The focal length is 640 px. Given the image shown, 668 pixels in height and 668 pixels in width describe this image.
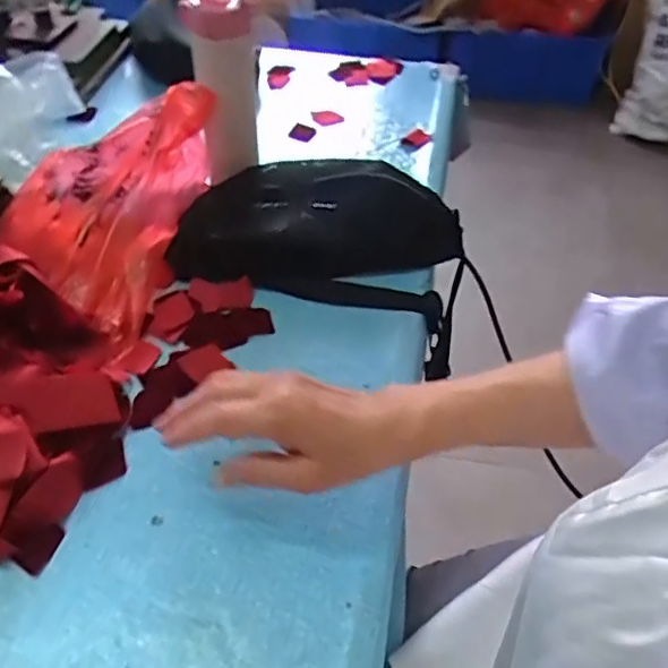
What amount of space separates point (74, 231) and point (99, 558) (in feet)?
1.024

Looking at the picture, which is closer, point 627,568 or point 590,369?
point 627,568

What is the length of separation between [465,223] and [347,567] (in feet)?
6.186

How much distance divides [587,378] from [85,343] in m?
0.395

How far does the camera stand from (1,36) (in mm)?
798

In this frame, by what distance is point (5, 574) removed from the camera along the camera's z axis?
430 millimetres

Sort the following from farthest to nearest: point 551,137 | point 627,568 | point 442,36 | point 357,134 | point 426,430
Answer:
point 442,36, point 551,137, point 357,134, point 426,430, point 627,568

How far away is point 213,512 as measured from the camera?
464 mm

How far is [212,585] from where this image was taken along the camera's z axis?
0.425 m

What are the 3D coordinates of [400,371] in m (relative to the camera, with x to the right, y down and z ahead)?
(0.059, 0.034, 0.571)

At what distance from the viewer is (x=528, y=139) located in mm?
2181

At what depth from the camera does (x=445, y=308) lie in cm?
62.9

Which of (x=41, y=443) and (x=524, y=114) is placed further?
(x=524, y=114)

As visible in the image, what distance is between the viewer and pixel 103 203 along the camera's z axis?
61.3cm

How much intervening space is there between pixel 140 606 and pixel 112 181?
400 mm

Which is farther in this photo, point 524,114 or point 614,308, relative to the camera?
point 524,114

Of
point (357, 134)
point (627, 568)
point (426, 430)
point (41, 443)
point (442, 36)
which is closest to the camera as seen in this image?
point (627, 568)

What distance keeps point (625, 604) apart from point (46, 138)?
0.760 meters

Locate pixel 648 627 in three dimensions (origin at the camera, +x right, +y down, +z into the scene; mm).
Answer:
(116, 109, 237)

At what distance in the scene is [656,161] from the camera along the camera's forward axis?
2132mm

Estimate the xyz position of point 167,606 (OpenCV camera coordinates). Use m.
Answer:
(-0.109, 0.177, 0.416)

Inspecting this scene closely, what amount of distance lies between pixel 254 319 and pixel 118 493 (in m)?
0.196

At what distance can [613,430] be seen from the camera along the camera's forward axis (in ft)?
1.319
